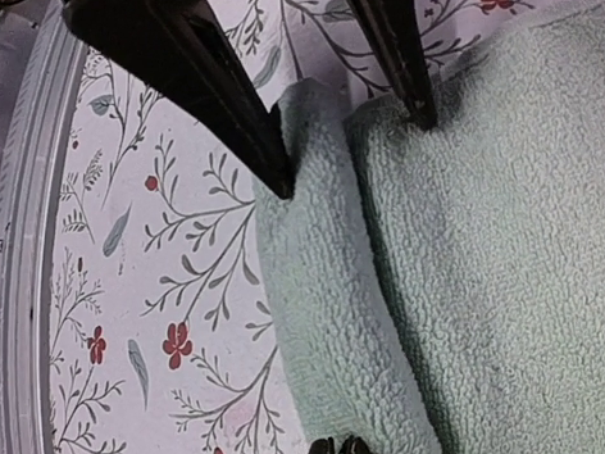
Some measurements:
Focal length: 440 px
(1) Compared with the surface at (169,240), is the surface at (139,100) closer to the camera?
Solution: Nope
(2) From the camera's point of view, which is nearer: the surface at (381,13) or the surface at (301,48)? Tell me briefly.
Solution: The surface at (381,13), I think.
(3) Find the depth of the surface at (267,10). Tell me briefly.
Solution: 187 mm or so.
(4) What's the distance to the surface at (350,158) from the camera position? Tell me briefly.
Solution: Roughly 129 mm from the viewpoint.
